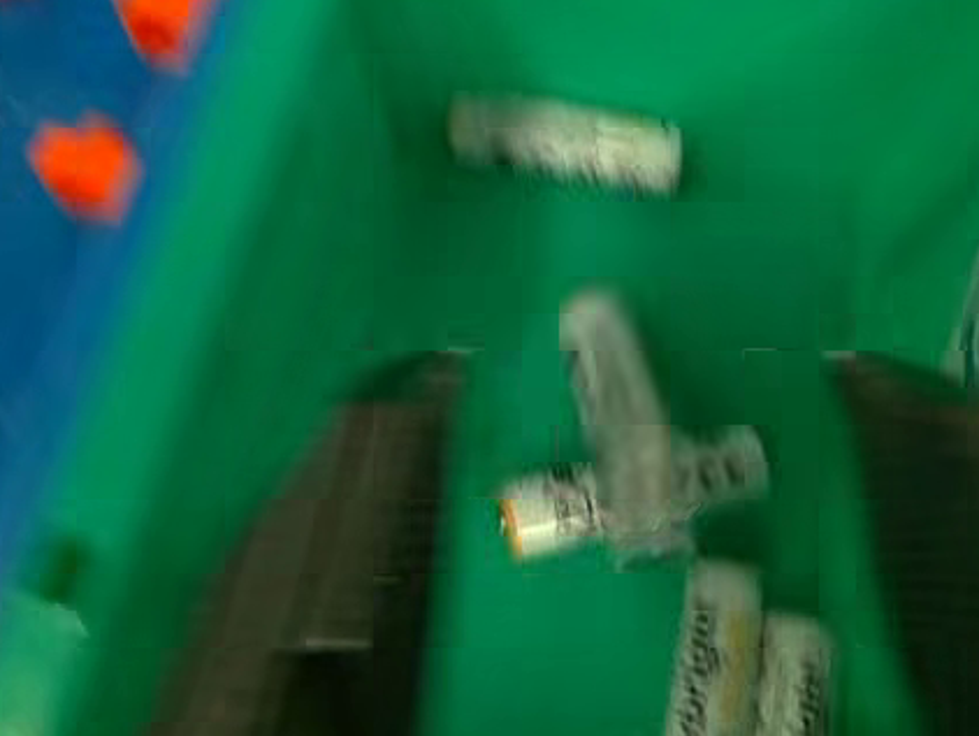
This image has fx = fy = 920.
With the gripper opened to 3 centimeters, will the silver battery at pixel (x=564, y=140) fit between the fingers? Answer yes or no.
yes
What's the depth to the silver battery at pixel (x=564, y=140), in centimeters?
20.5 centimeters
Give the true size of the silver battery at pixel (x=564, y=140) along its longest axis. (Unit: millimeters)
53 millimeters
